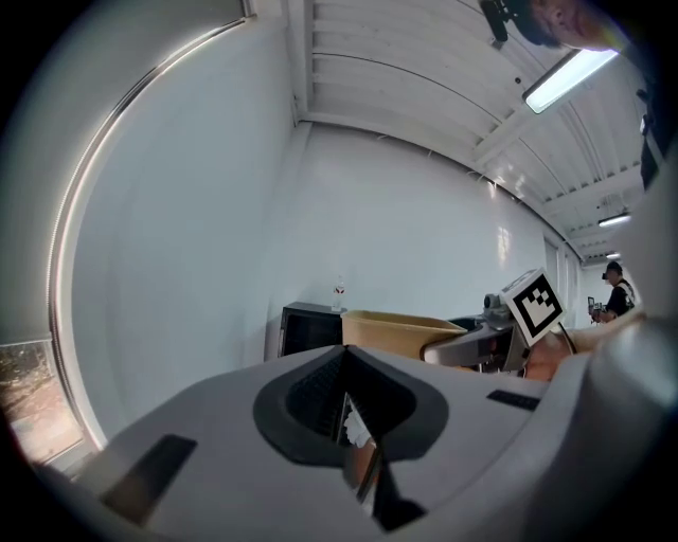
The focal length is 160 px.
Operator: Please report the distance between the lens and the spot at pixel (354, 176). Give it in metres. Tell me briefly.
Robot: Close to 1.29 metres.
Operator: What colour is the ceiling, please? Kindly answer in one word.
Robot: White
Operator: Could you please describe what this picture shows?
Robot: A fisheye view from a gripper shows a white-walled room with a metal ceiling, a tan container, a dark box-like unit with a bottle on top, another device bearing a square marker, and people on the right.
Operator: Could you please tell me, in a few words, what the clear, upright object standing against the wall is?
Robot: A plastic bottle
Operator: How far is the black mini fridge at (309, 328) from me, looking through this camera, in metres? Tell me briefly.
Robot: 0.86 metres or so.
